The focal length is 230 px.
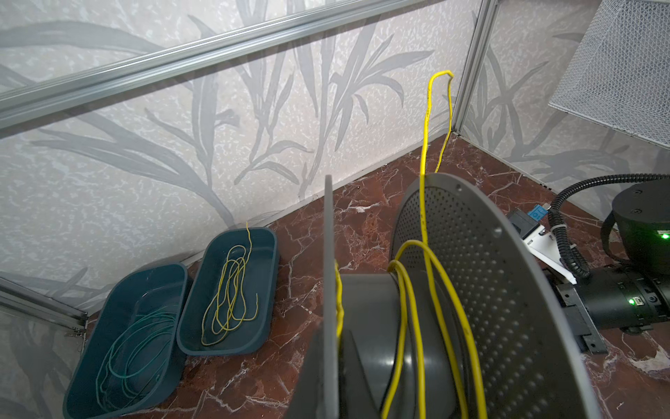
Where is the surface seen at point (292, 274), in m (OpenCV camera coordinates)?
(-0.095, 0.141, 0.538)

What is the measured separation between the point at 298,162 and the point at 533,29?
0.65 metres

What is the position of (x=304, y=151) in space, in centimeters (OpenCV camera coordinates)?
(-7.7, -13.9, 61.7)

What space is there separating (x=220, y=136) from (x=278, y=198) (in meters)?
0.22

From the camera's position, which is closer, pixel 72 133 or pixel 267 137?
pixel 72 133

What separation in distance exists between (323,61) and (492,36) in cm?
50.0

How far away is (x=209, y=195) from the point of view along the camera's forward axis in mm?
554

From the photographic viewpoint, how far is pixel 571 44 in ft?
1.72

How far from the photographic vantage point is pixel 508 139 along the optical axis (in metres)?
0.72

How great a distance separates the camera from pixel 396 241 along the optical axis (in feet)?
0.64

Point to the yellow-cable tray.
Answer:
(269, 276)

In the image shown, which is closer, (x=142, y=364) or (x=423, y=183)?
(x=423, y=183)

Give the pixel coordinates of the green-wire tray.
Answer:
[152, 283]

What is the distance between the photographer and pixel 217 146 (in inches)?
19.71

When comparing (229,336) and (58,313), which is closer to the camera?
(229,336)

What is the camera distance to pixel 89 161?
405 mm

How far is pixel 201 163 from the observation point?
0.50 m

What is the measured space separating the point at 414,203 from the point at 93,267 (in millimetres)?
689

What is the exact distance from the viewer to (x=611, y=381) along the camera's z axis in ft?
1.20
